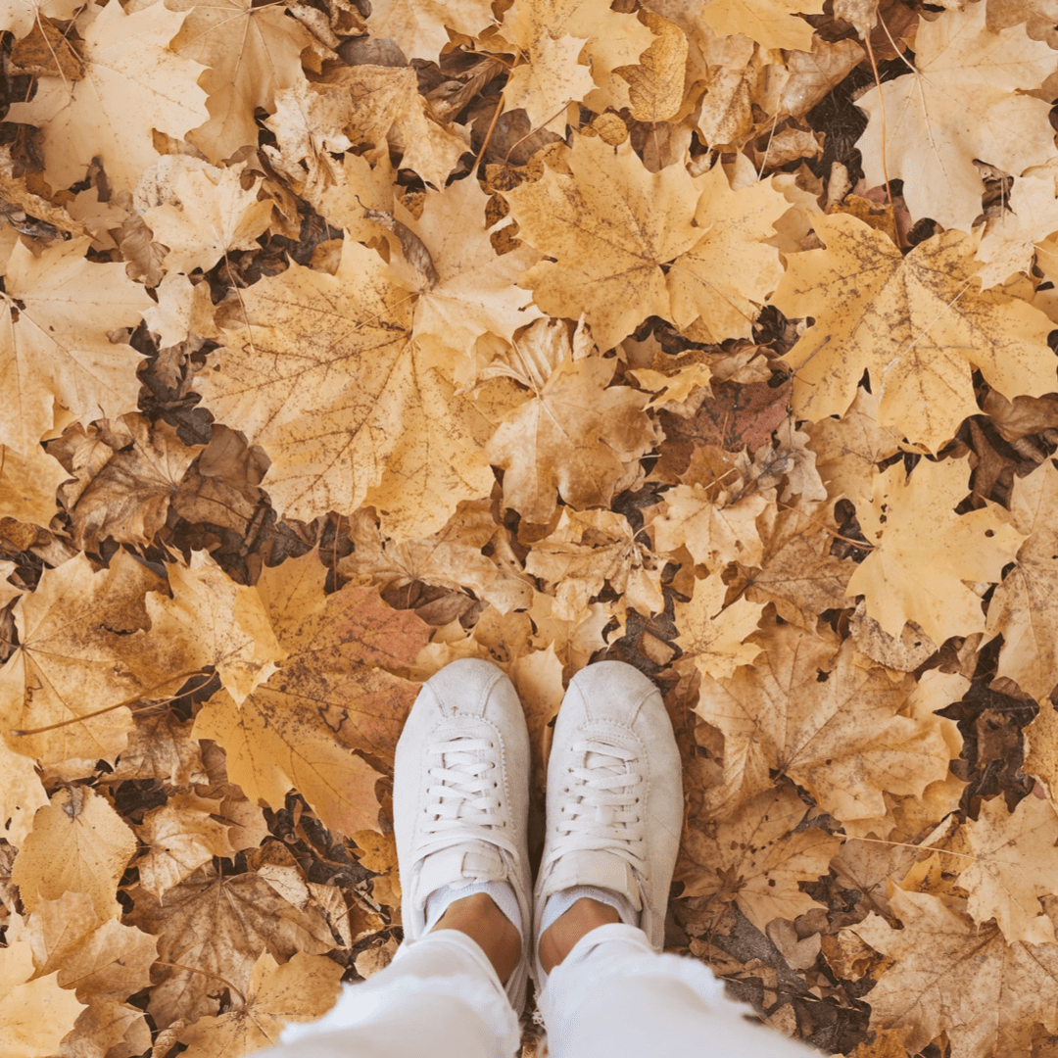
The 3D distance between the large pale maple leaf at (x=346, y=397) and the pair of white sneakers at (x=581, y=798) comes to 0.336 m.
The 3D distance between the white sneaker at (x=463, y=794) and the surface at (x=29, y=337) comes to 0.447 m.
The 3D distance between the surface at (x=932, y=156) and the surface at (x=463, y=442) comes to 0.371 m.
The depth of the white sneaker at (x=463, y=794) is 0.767 m.
The z-distance from the camera to the pair of white sneakers is 0.770 m.
The depth of the large pale maple leaf at (x=346, y=397) is 0.720 m.
The surface at (x=495, y=276) has a depth from the camera of 0.710 m.
The camera depth at the surface at (x=932, y=156) is 0.708 m.
